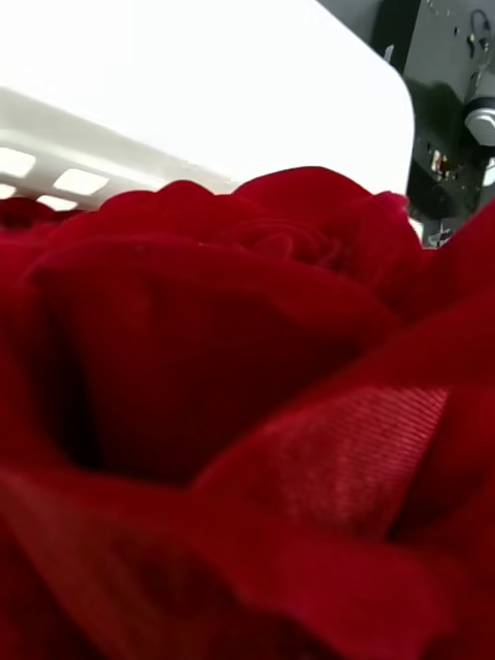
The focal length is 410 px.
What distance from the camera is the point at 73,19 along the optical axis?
204mm

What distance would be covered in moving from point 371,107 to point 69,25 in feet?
0.833

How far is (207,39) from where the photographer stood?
249 mm

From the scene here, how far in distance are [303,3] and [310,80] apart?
51 mm

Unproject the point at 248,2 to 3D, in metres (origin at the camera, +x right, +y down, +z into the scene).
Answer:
(0.004, -0.216, 0.263)

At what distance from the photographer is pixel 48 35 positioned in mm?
196

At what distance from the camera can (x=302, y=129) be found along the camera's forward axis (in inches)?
12.00

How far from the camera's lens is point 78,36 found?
206 millimetres

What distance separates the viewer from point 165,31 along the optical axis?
0.233 metres

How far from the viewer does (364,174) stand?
14.06 inches

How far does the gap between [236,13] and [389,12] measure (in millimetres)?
1635

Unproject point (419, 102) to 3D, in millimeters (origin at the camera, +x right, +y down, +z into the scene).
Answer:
(652, -843, 1477)

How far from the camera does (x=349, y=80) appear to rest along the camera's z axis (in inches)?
13.01

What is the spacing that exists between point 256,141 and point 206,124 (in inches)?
1.59
